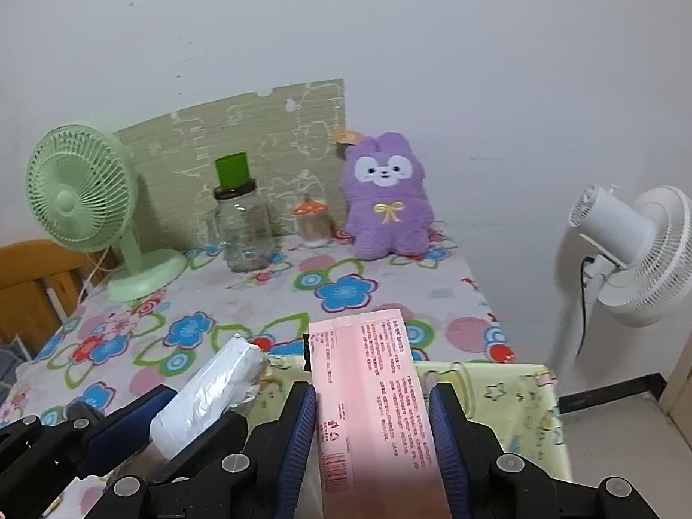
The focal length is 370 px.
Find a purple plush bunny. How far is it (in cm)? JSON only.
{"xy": [390, 213], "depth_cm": 54.3}
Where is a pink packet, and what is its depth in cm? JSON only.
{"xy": [383, 491], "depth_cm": 10.1}
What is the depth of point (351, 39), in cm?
51.0
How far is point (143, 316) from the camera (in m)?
0.49
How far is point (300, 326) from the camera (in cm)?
44.0
